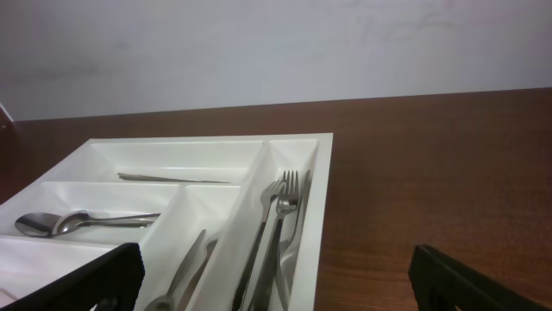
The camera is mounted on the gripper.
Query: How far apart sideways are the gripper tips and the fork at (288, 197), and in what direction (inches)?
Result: From here, 0.7 inches to the right.
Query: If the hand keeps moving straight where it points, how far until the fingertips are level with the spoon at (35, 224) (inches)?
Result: About 9.1 inches along the axis.
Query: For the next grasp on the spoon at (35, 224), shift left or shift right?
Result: Left, that's it.
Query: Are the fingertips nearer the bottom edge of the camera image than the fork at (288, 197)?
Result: Yes.
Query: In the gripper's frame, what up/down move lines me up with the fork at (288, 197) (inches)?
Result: It's 4.9 inches down.
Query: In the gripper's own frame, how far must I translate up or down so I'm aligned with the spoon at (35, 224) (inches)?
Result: Go 6.8 inches down.
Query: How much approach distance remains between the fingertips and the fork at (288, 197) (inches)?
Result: About 8.9 inches, forward only.
